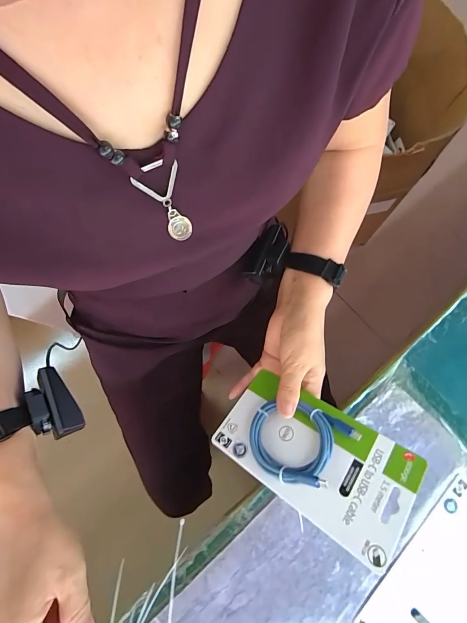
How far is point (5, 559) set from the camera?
0.23 meters

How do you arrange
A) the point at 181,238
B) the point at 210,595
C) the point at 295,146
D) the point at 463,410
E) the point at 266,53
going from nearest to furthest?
the point at 266,53 < the point at 295,146 < the point at 181,238 < the point at 210,595 < the point at 463,410

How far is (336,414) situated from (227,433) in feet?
0.38

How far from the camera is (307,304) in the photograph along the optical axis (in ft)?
1.07

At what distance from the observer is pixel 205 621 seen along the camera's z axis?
29.0 cm

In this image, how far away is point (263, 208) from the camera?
0.26 meters

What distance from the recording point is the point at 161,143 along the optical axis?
190 millimetres

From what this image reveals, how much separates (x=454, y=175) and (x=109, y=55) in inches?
76.41

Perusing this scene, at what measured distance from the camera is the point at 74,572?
0.24 metres

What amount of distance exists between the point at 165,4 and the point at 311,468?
32.6 cm

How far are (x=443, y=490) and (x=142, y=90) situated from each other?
428 millimetres

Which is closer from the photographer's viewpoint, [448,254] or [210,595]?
[210,595]

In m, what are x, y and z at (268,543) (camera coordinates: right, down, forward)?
(0.034, 0.229, 0.306)

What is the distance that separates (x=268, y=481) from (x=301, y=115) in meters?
0.30

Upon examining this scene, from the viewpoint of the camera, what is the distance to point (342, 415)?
0.31m

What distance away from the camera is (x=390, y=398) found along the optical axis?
34.0 centimetres

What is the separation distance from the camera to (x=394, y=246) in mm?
1622

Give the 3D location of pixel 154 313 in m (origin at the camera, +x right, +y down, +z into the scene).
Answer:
(-0.108, 0.003, 0.425)

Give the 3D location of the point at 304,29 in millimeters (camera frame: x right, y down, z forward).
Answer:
(38, -150, 165)

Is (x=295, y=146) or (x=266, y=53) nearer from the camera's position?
(x=266, y=53)

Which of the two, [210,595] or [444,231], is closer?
[210,595]

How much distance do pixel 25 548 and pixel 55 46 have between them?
32.4cm

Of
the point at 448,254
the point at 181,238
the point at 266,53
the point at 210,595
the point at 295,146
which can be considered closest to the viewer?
the point at 266,53
